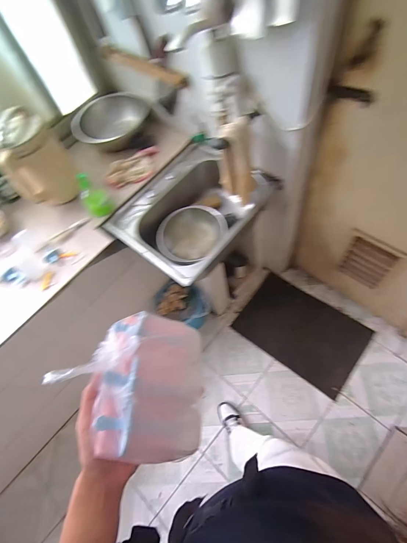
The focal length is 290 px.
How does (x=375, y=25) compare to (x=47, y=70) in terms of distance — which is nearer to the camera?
(x=375, y=25)

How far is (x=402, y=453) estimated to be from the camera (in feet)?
3.526

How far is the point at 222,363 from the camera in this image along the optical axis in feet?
4.435

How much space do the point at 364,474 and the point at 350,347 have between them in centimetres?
46.7

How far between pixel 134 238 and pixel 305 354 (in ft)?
3.032

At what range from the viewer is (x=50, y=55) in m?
0.984

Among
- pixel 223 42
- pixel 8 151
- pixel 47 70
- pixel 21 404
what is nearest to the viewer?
pixel 223 42

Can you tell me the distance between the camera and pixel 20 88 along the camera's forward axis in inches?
39.23

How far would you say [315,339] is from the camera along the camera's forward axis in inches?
51.27

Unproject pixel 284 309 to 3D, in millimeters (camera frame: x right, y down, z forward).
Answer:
(389, 185, 1383)

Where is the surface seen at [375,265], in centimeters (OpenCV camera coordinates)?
(63.5, -2.4, 105.5)

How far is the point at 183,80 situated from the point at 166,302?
861 mm

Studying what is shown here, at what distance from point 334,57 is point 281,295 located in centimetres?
96.5

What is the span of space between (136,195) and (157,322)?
752mm

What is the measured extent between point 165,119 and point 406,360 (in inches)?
54.25

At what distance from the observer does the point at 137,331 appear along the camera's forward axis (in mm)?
377

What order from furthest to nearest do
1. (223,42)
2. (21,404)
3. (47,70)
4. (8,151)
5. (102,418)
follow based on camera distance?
(21,404), (47,70), (8,151), (223,42), (102,418)

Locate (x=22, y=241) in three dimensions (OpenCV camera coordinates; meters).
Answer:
(-0.626, -0.103, 0.994)

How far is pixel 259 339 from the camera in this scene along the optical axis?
1.402m

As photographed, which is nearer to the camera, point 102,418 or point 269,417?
point 102,418

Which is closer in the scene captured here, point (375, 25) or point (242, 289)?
point (375, 25)

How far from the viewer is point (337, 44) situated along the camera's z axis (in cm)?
62.1

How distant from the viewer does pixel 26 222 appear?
101.6 cm
